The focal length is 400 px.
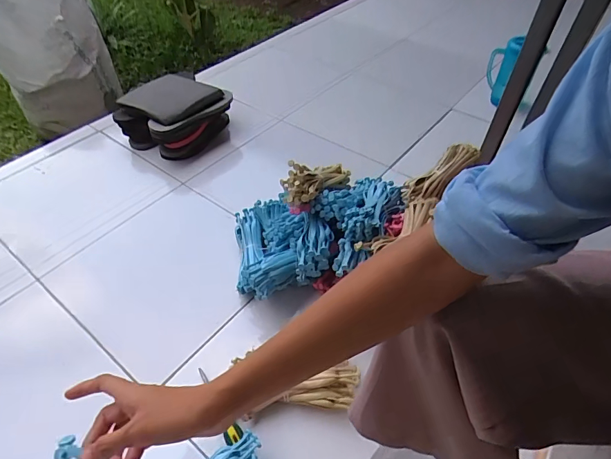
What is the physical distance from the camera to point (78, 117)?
1.375 metres

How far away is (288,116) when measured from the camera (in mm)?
1204

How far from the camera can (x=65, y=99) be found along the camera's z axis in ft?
4.294

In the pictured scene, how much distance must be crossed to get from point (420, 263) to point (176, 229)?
2.551 feet

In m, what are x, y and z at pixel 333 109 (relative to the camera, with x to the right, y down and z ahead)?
(0.095, -0.408, 1.356)

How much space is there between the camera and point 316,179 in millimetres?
770

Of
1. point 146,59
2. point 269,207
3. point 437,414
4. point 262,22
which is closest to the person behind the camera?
point 437,414

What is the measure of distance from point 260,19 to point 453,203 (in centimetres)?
246.1

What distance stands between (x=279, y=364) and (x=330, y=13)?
1704 mm

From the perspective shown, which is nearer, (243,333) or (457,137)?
(243,333)

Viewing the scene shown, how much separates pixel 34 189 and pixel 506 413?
44.64 inches

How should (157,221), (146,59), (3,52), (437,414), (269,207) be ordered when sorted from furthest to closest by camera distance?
(146,59)
(3,52)
(157,221)
(269,207)
(437,414)

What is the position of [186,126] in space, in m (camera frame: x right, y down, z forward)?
(-0.306, -0.265, 1.028)

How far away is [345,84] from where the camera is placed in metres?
1.352

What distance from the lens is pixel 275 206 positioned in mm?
842

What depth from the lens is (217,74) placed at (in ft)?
4.531

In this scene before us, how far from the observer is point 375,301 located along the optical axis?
320mm

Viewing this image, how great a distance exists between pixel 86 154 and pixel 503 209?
3.842 ft

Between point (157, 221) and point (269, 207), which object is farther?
point (157, 221)

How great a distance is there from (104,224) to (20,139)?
39.23 inches

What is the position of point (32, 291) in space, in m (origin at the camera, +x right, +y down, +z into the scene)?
(-0.567, 0.128, 0.827)

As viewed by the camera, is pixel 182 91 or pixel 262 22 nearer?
pixel 182 91

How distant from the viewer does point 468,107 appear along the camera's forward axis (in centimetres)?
120.4
